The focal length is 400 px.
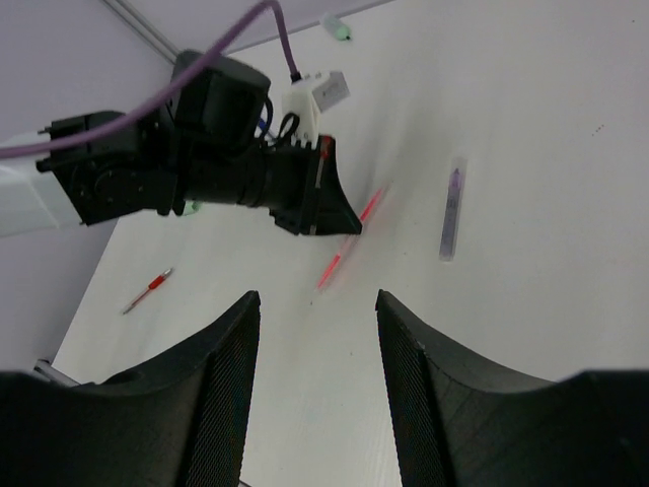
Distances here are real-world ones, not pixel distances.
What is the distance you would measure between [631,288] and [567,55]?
0.862ft

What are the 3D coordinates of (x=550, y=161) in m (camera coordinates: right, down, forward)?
(0.223, -0.081, 0.386)

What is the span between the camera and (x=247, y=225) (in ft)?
1.93

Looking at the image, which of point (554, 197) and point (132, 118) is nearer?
point (132, 118)

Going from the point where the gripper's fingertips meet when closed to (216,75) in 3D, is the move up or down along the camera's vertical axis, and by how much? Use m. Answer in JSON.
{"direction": "up", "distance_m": 0.141}

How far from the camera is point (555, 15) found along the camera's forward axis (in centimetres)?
44.9

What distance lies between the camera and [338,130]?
0.57 meters

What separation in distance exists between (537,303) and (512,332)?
0.108ft

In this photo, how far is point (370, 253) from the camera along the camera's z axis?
45.6 centimetres

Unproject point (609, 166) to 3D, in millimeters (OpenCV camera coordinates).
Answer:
(260, -70, 355)

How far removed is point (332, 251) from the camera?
0.49 metres

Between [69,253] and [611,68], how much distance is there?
92.2 centimetres

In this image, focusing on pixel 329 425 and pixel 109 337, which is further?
pixel 109 337

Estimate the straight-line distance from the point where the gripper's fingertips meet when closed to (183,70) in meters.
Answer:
0.22

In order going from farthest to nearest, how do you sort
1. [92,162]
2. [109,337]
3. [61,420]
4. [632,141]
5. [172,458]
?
[109,337] > [632,141] > [92,162] > [172,458] > [61,420]

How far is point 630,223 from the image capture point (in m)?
0.33

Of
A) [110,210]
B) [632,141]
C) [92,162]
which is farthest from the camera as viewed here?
[632,141]

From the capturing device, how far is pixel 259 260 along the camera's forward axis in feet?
1.80

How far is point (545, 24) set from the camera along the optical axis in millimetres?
451

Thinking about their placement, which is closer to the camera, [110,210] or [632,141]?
[110,210]

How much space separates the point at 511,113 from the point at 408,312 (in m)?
0.40

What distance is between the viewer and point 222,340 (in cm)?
9.7

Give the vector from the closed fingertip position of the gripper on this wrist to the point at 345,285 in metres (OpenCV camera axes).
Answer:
(0.028, 0.026, 0.308)

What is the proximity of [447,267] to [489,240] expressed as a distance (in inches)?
1.86

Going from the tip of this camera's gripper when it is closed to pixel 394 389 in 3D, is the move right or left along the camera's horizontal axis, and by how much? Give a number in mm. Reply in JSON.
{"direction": "right", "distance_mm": 23}

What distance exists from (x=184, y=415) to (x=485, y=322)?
34.2cm

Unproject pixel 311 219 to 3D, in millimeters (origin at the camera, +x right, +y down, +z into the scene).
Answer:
(-10, -24, 377)
